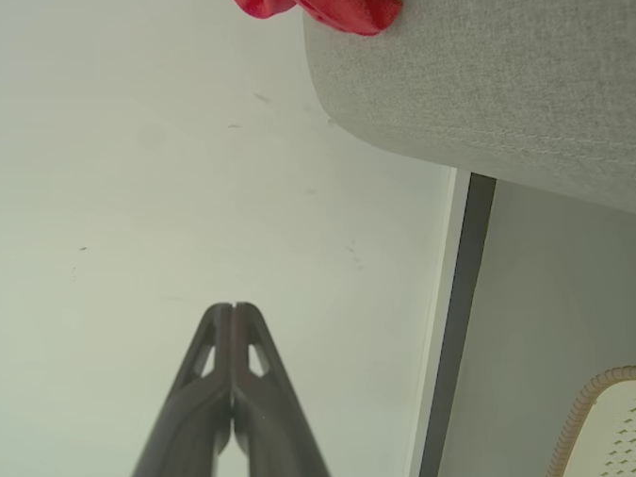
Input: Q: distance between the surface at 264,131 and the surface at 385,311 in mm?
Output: Looks like 339 millimeters.
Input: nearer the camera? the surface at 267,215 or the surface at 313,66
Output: The surface at 313,66 sits closer.
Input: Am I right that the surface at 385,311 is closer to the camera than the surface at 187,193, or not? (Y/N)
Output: N
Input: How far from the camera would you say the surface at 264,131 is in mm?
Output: Looks like 614 millimeters.
